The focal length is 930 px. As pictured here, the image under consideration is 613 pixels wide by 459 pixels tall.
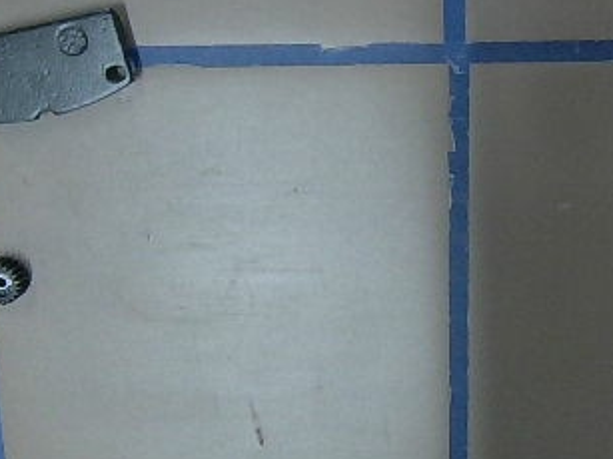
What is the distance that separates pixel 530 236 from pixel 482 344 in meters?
0.061

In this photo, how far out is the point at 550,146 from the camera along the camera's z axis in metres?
0.430

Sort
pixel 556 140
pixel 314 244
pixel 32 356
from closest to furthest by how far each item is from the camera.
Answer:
pixel 556 140, pixel 314 244, pixel 32 356

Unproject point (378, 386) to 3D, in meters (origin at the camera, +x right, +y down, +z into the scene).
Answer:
(0.037, 0.080, 0.473)

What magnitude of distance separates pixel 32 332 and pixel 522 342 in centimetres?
24.7

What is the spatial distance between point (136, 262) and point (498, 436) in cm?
20.3

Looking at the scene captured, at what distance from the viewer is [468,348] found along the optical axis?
18.16 inches

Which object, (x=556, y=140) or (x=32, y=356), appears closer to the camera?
(x=556, y=140)

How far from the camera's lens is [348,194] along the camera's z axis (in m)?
0.449

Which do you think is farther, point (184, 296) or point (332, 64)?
point (184, 296)

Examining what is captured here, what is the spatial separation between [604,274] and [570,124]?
77 mm

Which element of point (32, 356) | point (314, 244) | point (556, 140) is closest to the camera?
point (556, 140)

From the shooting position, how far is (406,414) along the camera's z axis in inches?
18.69

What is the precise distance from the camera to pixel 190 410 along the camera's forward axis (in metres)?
0.489

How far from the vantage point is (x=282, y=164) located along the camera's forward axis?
45.0 centimetres

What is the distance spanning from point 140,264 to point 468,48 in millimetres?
192

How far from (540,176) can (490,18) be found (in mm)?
78

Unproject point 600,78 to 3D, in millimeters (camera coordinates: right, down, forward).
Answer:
(136, -71, 419)

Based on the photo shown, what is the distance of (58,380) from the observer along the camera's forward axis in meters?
0.494

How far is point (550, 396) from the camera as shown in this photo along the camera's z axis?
0.462m

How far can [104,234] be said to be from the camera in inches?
18.54

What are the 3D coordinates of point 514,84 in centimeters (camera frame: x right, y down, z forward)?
(9.7, -6.8, 42.5)
